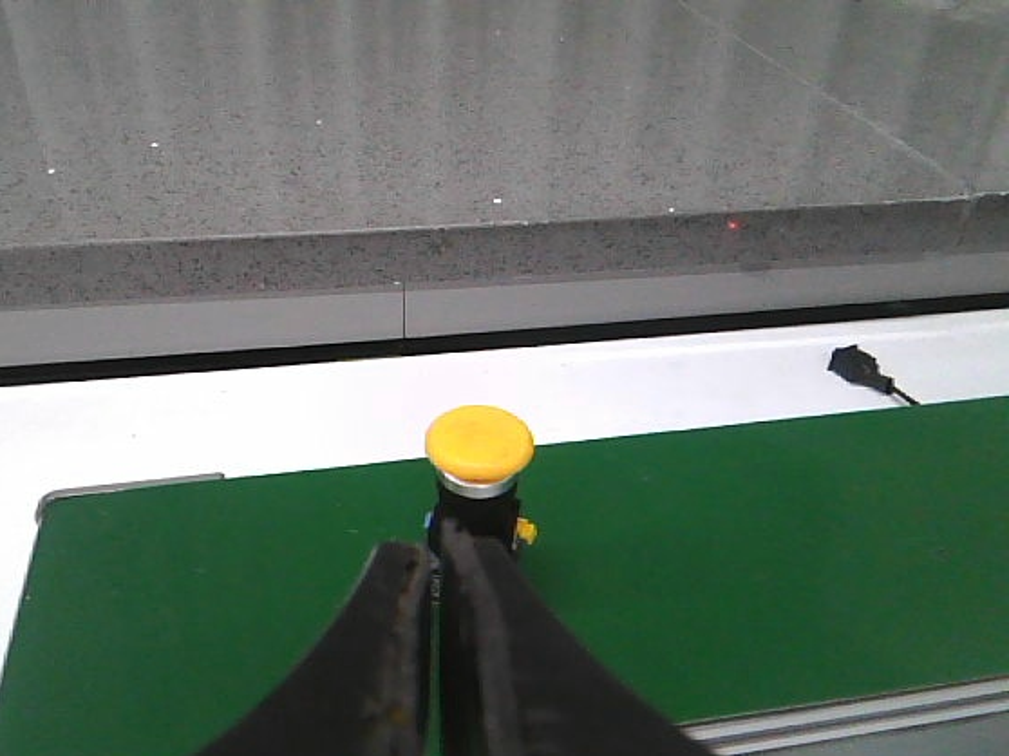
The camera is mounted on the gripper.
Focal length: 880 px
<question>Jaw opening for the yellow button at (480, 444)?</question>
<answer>Around 3.6cm, I'd say.</answer>
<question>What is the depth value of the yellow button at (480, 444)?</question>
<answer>Close to 29.6cm.</answer>
